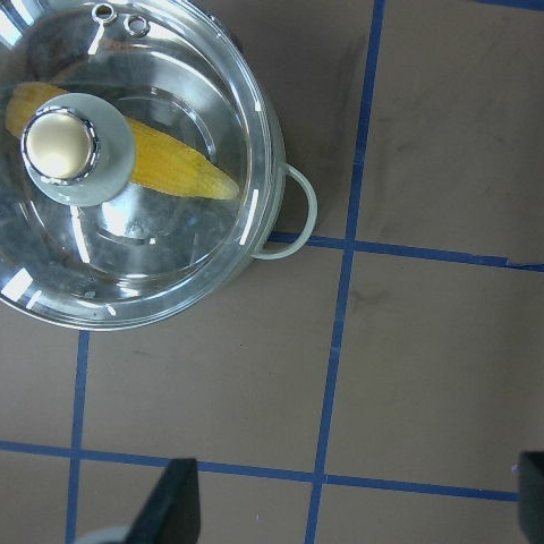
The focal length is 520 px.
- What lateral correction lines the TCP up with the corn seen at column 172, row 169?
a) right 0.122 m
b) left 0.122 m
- b
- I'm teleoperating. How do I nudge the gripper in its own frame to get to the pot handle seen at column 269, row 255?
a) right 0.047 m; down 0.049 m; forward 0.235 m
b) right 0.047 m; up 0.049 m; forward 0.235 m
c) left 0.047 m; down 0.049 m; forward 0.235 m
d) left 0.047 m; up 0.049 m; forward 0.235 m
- d
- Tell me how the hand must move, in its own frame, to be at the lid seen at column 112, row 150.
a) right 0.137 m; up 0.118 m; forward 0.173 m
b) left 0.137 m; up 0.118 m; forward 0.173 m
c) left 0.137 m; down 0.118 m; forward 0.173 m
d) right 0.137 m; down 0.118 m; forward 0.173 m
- b
